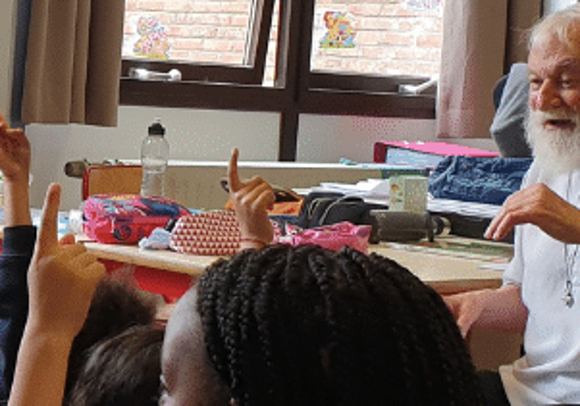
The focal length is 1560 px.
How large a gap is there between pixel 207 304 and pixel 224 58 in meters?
5.01

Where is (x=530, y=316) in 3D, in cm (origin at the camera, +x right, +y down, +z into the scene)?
(44, 21, 286)

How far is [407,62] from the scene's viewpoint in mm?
6395

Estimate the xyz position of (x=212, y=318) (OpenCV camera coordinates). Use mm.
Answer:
(-44, 66, 885)

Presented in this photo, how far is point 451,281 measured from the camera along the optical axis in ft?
9.60

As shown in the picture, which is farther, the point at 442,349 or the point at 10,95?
the point at 10,95

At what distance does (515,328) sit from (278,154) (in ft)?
10.2

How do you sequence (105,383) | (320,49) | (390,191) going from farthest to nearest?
(320,49)
(390,191)
(105,383)

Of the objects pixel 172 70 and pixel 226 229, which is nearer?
pixel 226 229

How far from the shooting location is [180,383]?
907 millimetres

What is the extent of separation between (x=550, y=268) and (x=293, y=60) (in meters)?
3.25

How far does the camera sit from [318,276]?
88 centimetres

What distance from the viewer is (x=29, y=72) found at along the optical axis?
15.9ft

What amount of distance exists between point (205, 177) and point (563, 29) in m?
2.50

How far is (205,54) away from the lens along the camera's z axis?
19.0 ft

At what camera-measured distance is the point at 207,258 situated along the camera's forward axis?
9.86 feet

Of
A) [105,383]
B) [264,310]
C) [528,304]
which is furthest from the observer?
[528,304]

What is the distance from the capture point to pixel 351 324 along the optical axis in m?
0.85

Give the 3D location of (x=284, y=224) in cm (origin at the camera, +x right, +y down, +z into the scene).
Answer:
(-1, 5, 338)

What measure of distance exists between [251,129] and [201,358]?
197 inches

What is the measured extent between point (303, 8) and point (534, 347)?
330 centimetres

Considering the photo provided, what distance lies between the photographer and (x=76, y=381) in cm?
194
